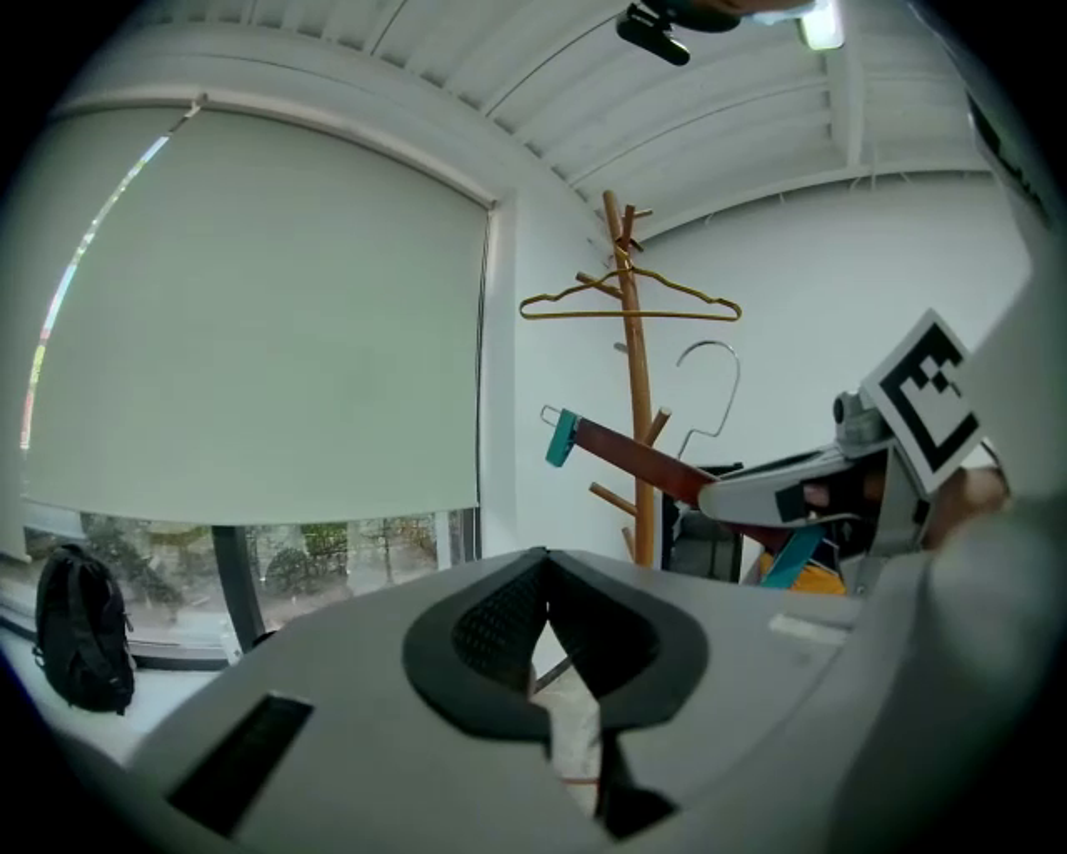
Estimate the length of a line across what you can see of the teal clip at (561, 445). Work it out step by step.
Physical span ≈ 5.9 cm
Opposite edges: (555, 466), (571, 412)
Span in pixels = √((571 − 555)² + (466 − 412)²) = 56 px
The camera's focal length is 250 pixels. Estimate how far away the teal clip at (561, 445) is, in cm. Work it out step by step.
Distance from the camera = focal length × physical span ÷ span in pixels = 250 × 5.9 ÷ 56 = 26.3 cm
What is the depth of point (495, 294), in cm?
112.0
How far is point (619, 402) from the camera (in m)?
1.604
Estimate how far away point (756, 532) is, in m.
0.126
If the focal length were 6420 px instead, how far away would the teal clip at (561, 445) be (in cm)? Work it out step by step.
Distance from the camera = focal length × physical span ÷ span in pixels = 6420 × 5.9 ÷ 56 = 676.4 cm
